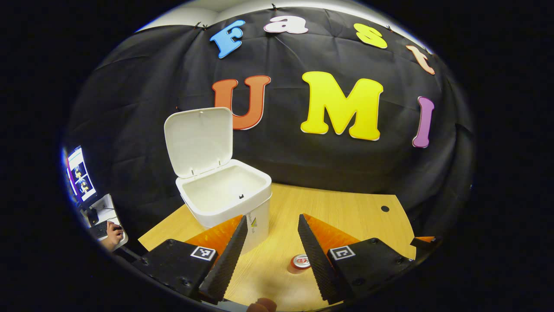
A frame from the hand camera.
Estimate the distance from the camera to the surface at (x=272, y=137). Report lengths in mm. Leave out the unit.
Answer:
567
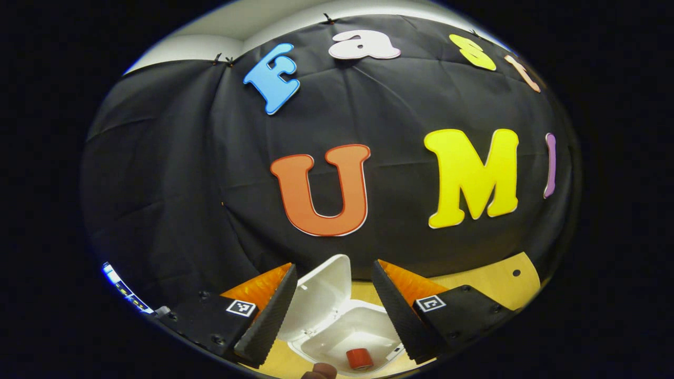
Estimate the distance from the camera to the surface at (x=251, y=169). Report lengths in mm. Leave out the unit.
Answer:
527
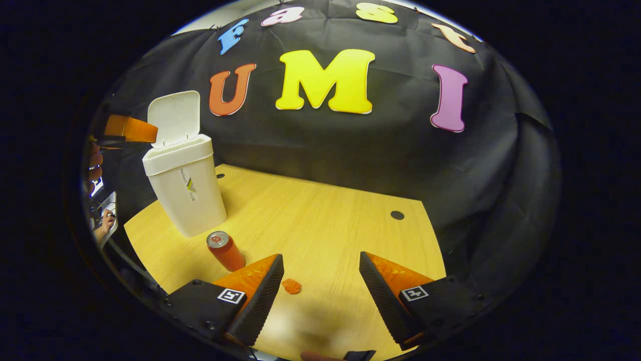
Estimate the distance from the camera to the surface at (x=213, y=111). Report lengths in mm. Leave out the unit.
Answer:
652
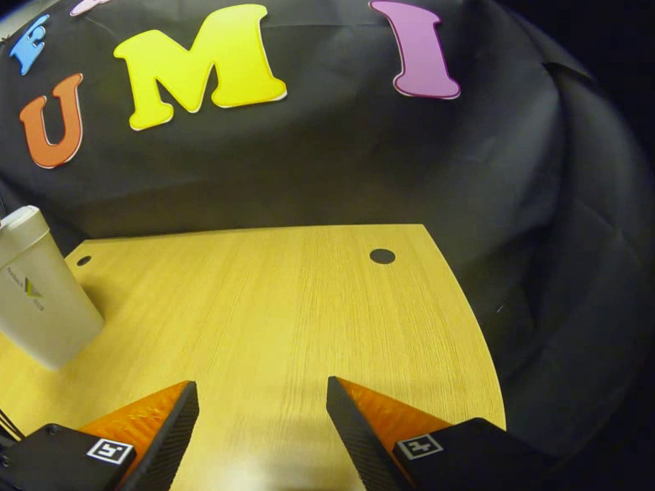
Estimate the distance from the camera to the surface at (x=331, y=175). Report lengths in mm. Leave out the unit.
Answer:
593
